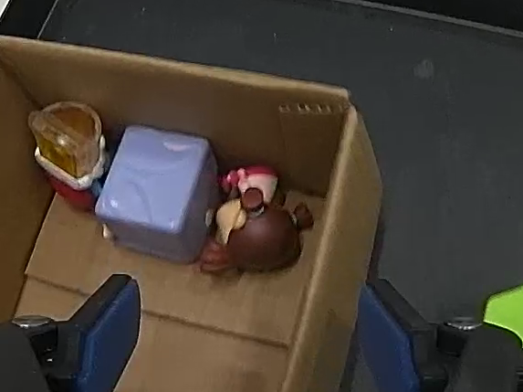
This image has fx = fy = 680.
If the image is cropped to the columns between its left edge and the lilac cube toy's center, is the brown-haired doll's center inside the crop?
No
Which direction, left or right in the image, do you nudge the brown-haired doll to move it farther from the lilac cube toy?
Right
